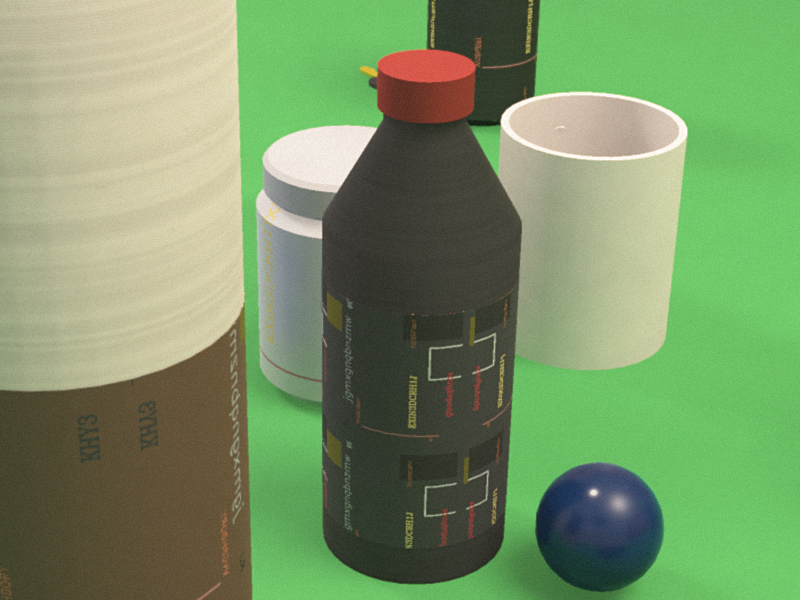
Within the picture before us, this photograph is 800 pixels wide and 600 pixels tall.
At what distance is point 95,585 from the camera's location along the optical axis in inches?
15.18

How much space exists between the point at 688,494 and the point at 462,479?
0.11 m

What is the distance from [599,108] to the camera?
27.91 inches

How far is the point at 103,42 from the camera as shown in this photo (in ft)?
1.08

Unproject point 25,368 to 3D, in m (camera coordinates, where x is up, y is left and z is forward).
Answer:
(-0.015, 0.081, 0.357)

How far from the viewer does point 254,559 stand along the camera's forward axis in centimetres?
56.5

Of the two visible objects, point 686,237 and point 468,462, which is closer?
point 468,462

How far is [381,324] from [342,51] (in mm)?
556

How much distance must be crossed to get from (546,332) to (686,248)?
14.0 centimetres

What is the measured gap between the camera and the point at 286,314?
0.64 m

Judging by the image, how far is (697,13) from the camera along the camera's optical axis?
3.694ft

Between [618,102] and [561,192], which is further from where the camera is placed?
[618,102]

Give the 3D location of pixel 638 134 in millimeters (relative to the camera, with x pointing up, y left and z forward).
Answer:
(71, -102, 706)

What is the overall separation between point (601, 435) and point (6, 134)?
1.171 ft

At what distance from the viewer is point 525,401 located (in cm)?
66.2

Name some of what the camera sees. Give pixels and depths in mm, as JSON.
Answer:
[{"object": "mug", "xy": [593, 225], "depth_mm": 655}]

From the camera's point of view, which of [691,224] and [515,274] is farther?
[691,224]

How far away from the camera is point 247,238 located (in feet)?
2.60
